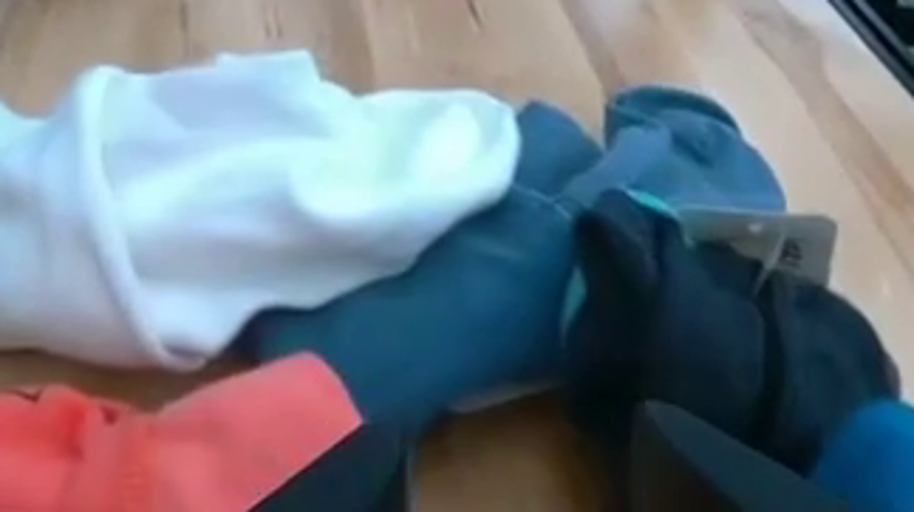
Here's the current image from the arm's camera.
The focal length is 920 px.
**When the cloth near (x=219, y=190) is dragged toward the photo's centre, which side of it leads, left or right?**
right

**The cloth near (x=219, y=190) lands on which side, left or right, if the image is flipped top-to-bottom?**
left

